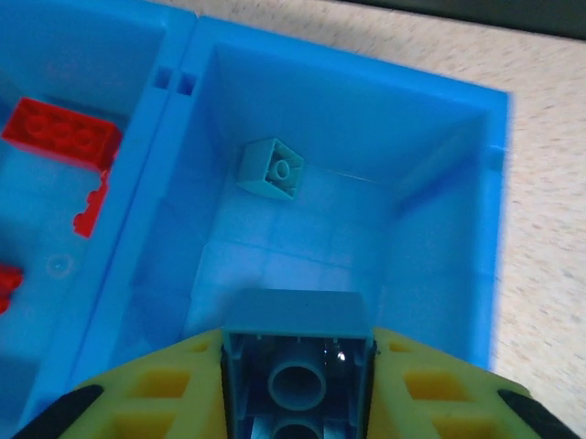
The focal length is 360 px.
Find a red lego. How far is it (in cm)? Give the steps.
Pixel: (82, 141)
Edges: (55, 158), (69, 110)
Apparent size = √((69 − 55)² + (158 − 110)²) = 50 px
Actual size ≈ 3.4 cm
Depth = focal length × actual size ÷ apparent size = 360 × 3.4 ÷ 50 = 24.5 cm
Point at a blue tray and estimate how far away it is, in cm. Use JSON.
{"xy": [101, 58], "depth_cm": 19.1}
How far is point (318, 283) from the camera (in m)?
0.246
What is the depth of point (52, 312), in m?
0.226
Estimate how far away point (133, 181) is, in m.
0.142
